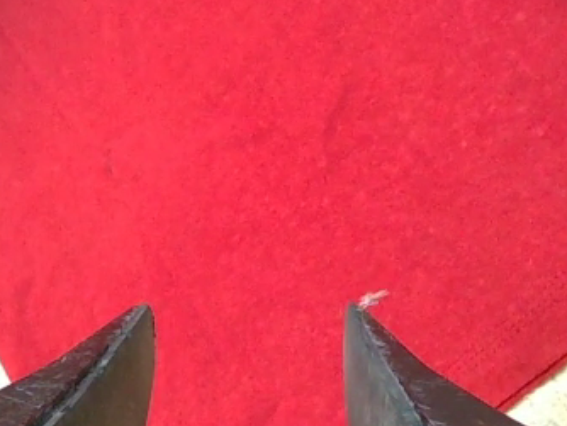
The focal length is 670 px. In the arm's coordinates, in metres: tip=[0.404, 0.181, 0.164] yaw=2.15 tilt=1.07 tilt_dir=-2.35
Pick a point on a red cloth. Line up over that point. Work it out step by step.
Red cloth: at (240, 84)
Where the gripper would land: (391, 334)
Offset right in the picture ≈ -0.071 m
Offset up in the picture ≈ 0.123 m
Picture right, in the arm's axes = (cos(yaw), sin(yaw)) = (cos(2.15), sin(2.15)) = (-0.547, 0.837)
Picture up, in the arm's axes = (-sin(yaw), cos(yaw)) = (-0.837, -0.547)
Move = offset right × picture right + offset up × picture up = -0.071 × (-0.547, 0.837) + 0.123 × (-0.837, -0.547) = (-0.064, -0.127) m
Goal = tip + move = (0.404, 0.181) + (-0.064, -0.127) = (0.340, 0.054) m
Distance to move = √((-0.064)² + (-0.127)²) = 0.142 m
Lined up to begin with (within 0.02 m)? 0.142 ≥ 0.02, so no
